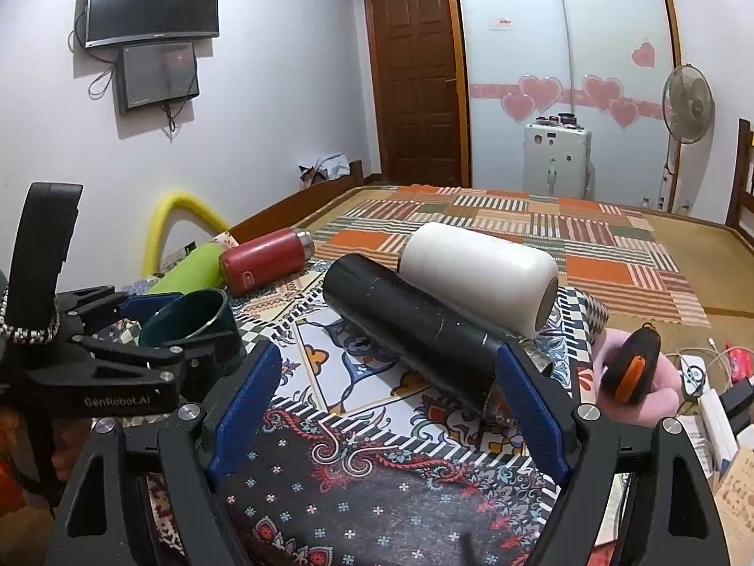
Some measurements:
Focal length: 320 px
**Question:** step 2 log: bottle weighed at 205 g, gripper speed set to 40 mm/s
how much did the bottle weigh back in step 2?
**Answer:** 205 g

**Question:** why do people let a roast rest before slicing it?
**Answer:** resting lets the juices settle back into the meat so fewer run out when you cut it.

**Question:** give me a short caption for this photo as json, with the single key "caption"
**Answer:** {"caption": "bottles lying on patterned cloths in a bedroom, seen from behind an open gripper"}

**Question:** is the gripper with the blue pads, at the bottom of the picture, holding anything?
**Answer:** it doesn't look like it, since its jaws are wide open with a black bottle lying just beyond them.

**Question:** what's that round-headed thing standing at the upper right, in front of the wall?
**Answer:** an electric fan

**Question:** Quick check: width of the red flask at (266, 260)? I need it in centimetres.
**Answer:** 6.3

